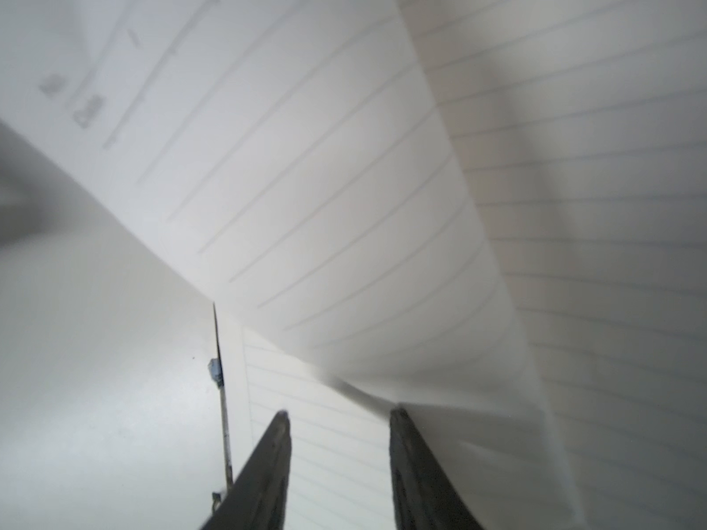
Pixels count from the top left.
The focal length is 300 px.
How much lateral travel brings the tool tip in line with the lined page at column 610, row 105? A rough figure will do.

Maybe 5 cm to the right.

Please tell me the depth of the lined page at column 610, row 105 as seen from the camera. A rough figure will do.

6 cm.

